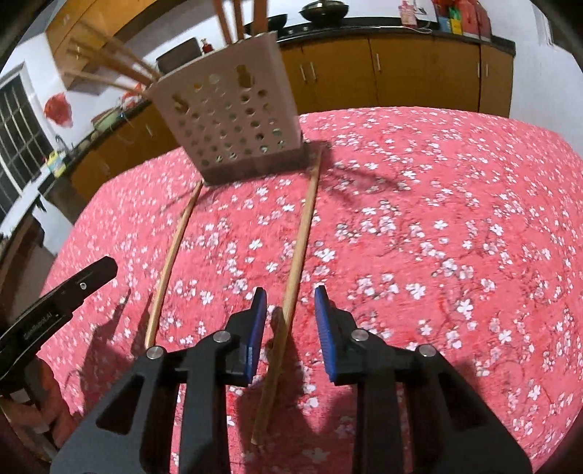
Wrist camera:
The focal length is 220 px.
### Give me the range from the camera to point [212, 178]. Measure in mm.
Maybe 249 mm.

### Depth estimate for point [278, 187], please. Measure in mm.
About 217 mm from the camera.

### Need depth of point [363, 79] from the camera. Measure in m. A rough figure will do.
Close to 1.00 m.

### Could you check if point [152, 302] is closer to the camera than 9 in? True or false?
true

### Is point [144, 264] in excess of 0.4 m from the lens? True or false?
false

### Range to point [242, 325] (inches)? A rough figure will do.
Depth: 3 in.

